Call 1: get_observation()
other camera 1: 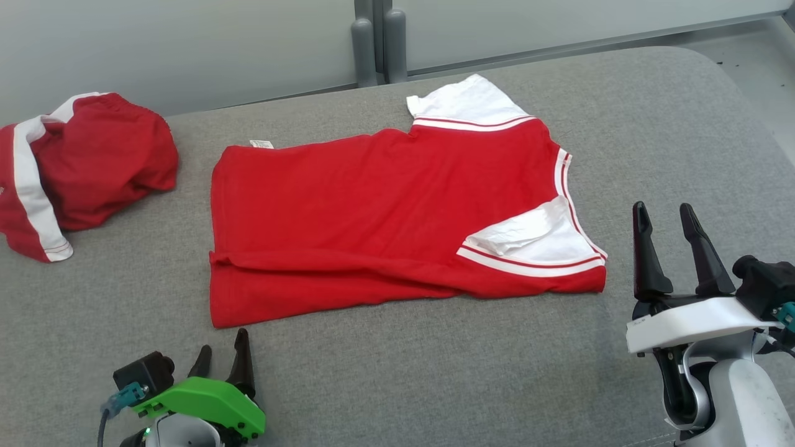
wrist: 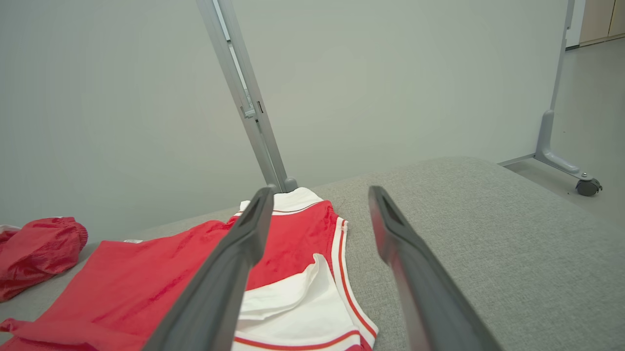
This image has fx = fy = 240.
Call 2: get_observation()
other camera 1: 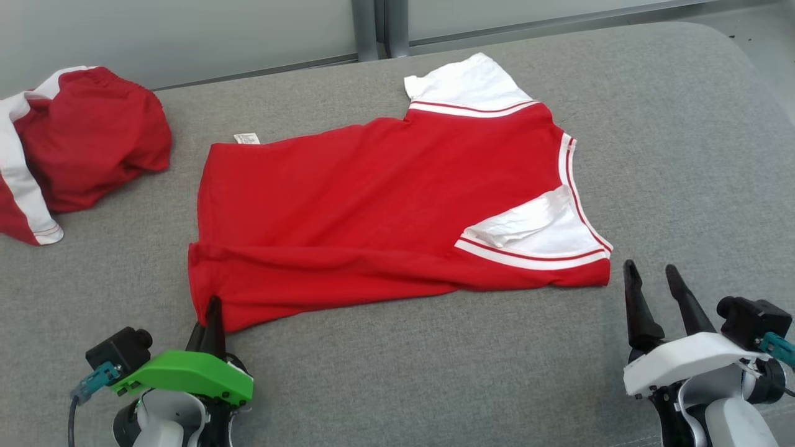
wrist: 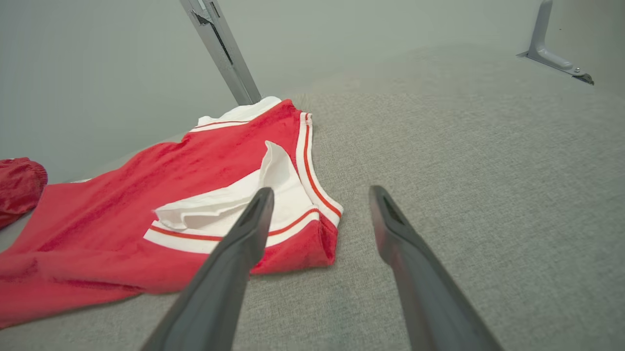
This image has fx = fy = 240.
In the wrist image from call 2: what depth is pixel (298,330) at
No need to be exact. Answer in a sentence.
From the lens, pixel (298,330) is about 14cm away.
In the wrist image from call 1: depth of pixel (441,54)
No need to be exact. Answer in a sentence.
The depth at pixel (441,54) is 63cm.
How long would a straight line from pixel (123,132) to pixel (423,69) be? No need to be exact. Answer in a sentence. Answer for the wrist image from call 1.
The distance from pixel (123,132) to pixel (423,69) is 80cm.
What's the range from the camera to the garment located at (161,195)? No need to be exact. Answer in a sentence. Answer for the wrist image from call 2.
From where the picture was taken, the garment located at (161,195) is about 25cm away.
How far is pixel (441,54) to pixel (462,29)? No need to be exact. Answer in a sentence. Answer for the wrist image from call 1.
Pixel (441,54) and pixel (462,29) are 8cm apart.
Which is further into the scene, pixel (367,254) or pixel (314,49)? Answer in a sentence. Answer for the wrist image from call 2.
Given pixel (367,254) and pixel (314,49), the farther one from the lens is pixel (314,49).
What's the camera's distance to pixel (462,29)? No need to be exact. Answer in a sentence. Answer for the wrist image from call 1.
Pixel (462,29) is at a depth of 60cm.
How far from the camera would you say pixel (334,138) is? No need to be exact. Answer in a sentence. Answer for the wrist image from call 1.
Along the camera's viewing axis, pixel (334,138) is 69cm out.
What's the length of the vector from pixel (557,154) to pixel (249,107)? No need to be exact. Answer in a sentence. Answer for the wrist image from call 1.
The distance separating pixel (557,154) and pixel (249,107) is roughly 113cm.
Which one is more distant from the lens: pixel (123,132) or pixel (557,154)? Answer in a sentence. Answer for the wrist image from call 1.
Between pixel (123,132) and pixel (557,154), the one lying at greater depth is pixel (557,154).
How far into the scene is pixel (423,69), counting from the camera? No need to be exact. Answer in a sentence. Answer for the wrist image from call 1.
From where the picture was taken, pixel (423,69) is about 64cm away.
